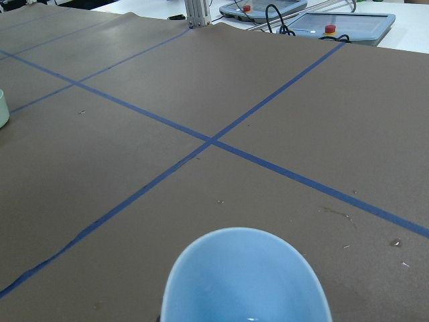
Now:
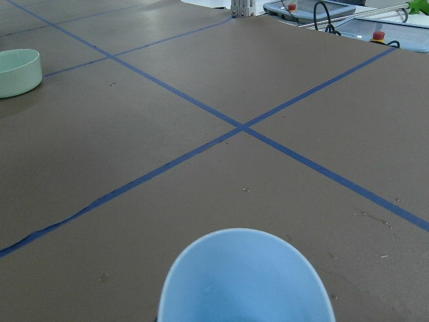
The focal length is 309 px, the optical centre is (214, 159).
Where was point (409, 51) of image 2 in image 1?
[359, 43]
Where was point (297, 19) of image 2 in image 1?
[253, 20]
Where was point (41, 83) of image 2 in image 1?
[9, 120]
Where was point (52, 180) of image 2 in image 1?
[35, 218]
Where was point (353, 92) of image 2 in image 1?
[309, 93]
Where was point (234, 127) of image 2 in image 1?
[203, 142]
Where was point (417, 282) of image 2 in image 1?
[376, 265]
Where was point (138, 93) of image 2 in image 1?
[107, 118]
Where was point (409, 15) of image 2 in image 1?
[357, 3]
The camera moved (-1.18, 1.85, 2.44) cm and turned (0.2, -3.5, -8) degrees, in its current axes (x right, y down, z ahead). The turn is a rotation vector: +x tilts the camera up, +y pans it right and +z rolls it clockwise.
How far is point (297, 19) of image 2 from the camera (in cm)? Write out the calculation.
Same point in image 1: (253, 20)
Lens distortion: small
Corrected for the turn = (253, 20) rotated by (-0.2, 3.5, 8) degrees = (291, 28)
Shift in y = 28 − 19 = 9 px, too small to triangulate
Estimated depth ≈ 106.7 cm
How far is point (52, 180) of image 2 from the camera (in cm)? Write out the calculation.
Same point in image 1: (35, 218)
Lens distortion: small
Corrected for the turn = (35, 218) rotated by (-0.2, 3.5, 8) degrees = (53, 194)
Shift in y = 194 − 180 = 14 px
Pixels from centre = 194 − 159 = 35 px
Depth = (focal length × move down − pixels from centre × move ahead) ÷ shift = (309 × 1.85 − 35 × 2.44) ÷ 14 = (571.65 − 85.4) ÷ 14 = 486.25 ÷ 14 = 34.7 cm
